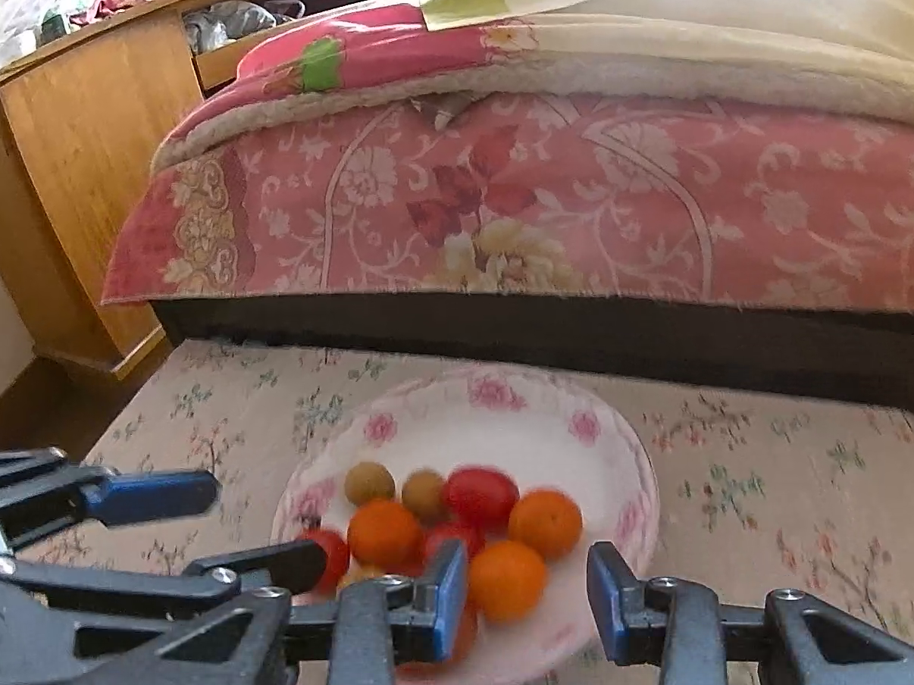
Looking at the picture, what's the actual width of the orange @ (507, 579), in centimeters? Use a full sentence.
The physical width of the orange @ (507, 579) comes out to 3.3 cm.
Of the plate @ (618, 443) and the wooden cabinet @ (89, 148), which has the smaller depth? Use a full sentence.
Looking at the plate @ (618, 443) and the wooden cabinet @ (89, 148), what sits nearer the lens is the plate.
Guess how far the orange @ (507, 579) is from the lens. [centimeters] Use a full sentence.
Looking through the camera, the orange @ (507, 579) is about 21.9 cm away.
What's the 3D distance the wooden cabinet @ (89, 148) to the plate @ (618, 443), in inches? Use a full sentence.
distance from the wooden cabinet @ (89, 148) to the plate @ (618, 443) is roughly 33.1 in
